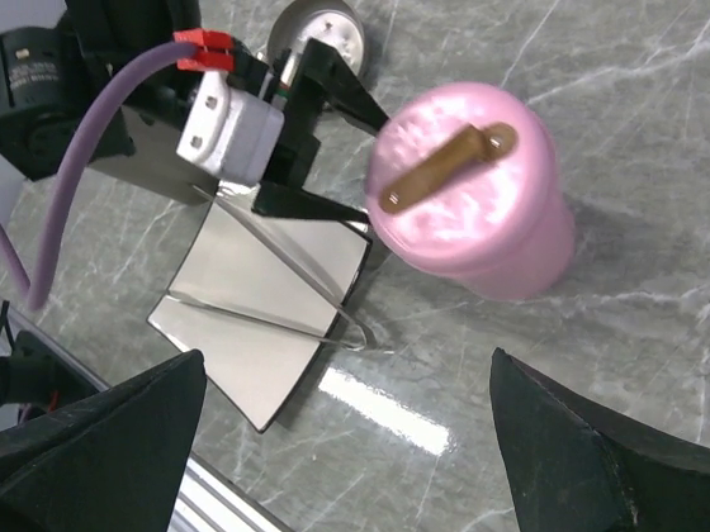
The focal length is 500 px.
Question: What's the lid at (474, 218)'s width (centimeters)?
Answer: 9.9

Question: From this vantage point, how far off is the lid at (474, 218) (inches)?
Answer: 9.8

